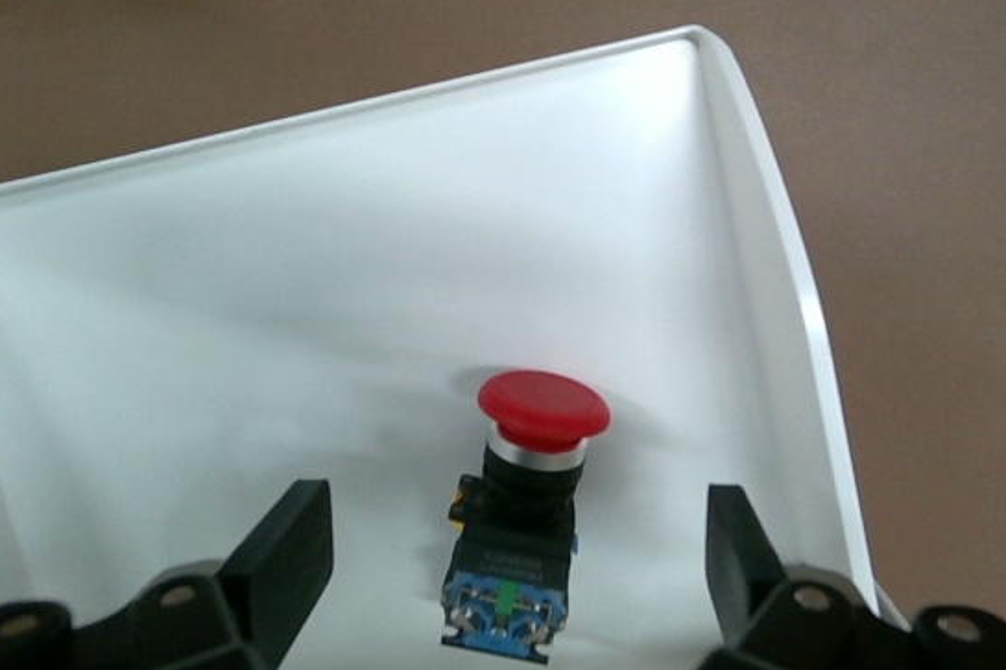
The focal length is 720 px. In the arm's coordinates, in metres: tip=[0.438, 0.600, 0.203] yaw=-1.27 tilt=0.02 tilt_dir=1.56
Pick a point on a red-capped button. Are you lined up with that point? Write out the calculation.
Red-capped button: at (541, 410)
Going straight down, the gripper lands at: (536, 447)
Error right in the image ≈ 0.002 m
Error up in the image ≈ 0.009 m
Image right, in the arm's axes = (cos(yaw), sin(yaw)) = (cos(-1.27), sin(-1.27)) = (0.296, -0.955)
Image up, in the arm's axes = (-sin(yaw), cos(yaw)) = (0.955, 0.296)
Move = error right × image right + error up × image up = 0.002 × (0.296, -0.955) + 0.009 × (0.955, 0.296) = (0.009, 0.001) m
Target = tip + move = (0.438, 0.600) + (0.009, 0.001) = (0.447, 0.601) m
Length of the move = √(0.009² + 0.001²) = 0.009 m
Lined up (within 0.02 m)? 0.009 < 0.02, so yes
